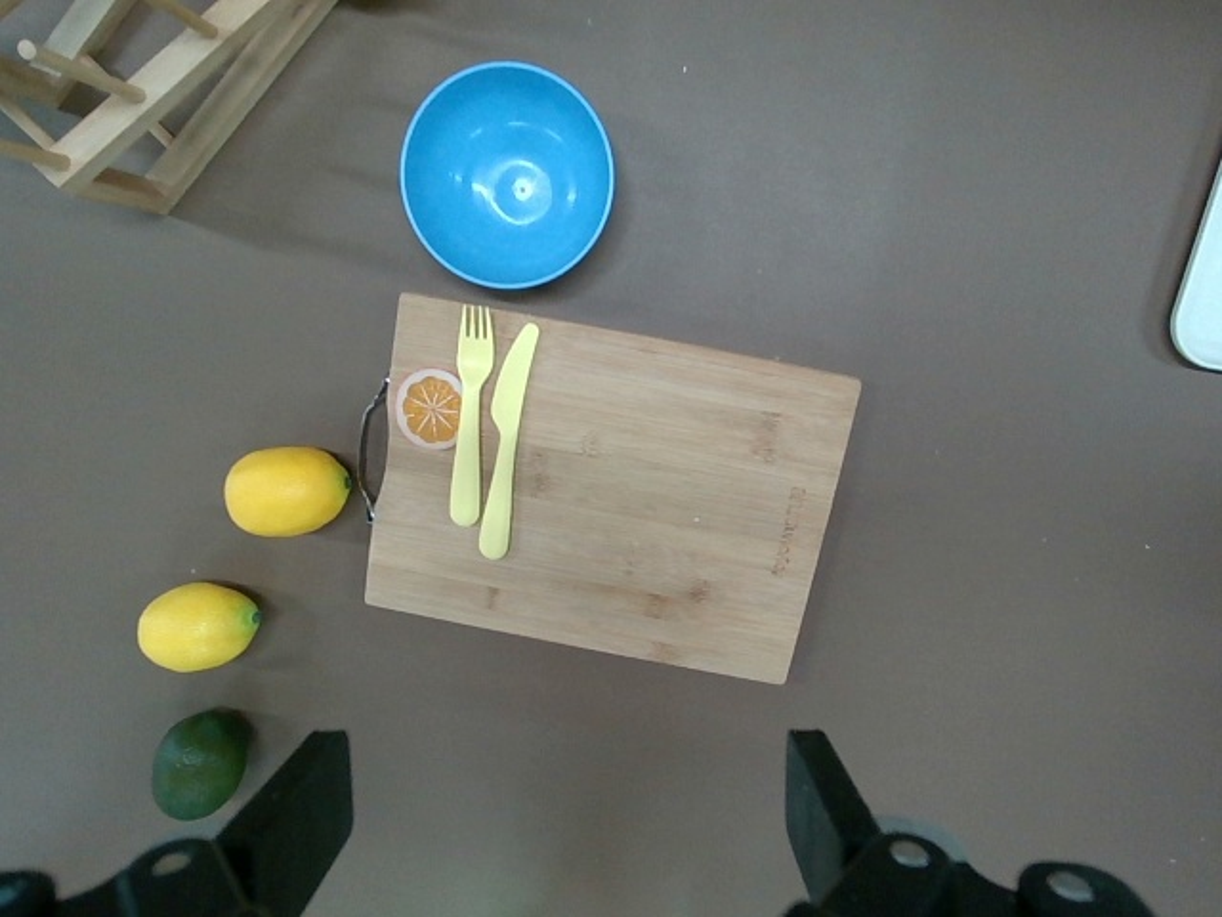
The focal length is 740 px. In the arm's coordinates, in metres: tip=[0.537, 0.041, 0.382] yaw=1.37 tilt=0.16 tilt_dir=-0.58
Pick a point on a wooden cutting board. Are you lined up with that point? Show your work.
Wooden cutting board: pixel (680, 467)
Going straight down, the gripper lands at: (634, 428)
Error right in the image ≈ 0.032 m
Error up in the image ≈ -0.028 m
Image right, in the arm's axes = (cos(yaw), sin(yaw)) = (cos(1.37), sin(1.37)) = (0.199, 0.980)
Image up, in the arm's axes = (-sin(yaw), cos(yaw)) = (-0.980, 0.199)
Move = error right · image right + error up · image up = 0.032 · (0.199, 0.980) + (-0.028) · (-0.980, 0.199) = (0.034, 0.026) m
New position = tip + move = (0.537, 0.041) + (0.034, 0.026) = (0.571, 0.067) m
Distance to move = √(0.034² + 0.026²) = 0.043 m
Lined up (within 0.02 m)? 0.043 ≥ 0.02, so no
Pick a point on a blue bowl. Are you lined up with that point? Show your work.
Blue bowl: pixel (506, 170)
Going straight down, the gripper lands at: (634, 428)
Error right in the image ≈ -0.085 m
Error up in the image ≈ 0.176 m
Image right, in the arm's axes = (cos(yaw), sin(yaw)) = (cos(1.37), sin(1.37)) = (0.199, 0.980)
Image up, in the arm's axes = (-sin(yaw), cos(yaw)) = (-0.980, 0.199)
Move = error right · image right + error up · image up = -0.085 · (0.199, 0.980) + 0.176 · (-0.980, 0.199) = (-0.189, -0.048) m
New position = tip + move = (0.537, 0.041) + (-0.189, -0.048) = (0.348, -0.007) m
Distance to move = √((-0.189)² + (-0.048)²) = 0.195 m
Lined up (within 0.02 m)? 0.195 ≥ 0.02, so no
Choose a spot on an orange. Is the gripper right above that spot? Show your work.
Orange: pixel (430, 392)
Going straight down, the gripper lands at: (634, 428)
Error right in the image ≈ -0.144 m
Error up in the image ≈ 0.028 m
Image right, in the arm's axes = (cos(yaw), sin(yaw)) = (cos(1.37), sin(1.37)) = (0.199, 0.980)
Image up, in the arm's axes = (-sin(yaw), cos(yaw)) = (-0.980, 0.199)
Move = error right · image right + error up · image up = -0.144 · (0.199, 0.980) + 0.028 · (-0.980, 0.199) = (-0.056, -0.136) m
New position = tip + move = (0.537, 0.041) + (-0.056, -0.136) = (0.481, -0.095) m
Distance to move = √((-0.056)² + (-0.136)²) = 0.147 m
Lined up (within 0.02 m)? 0.147 ≥ 0.02, so no
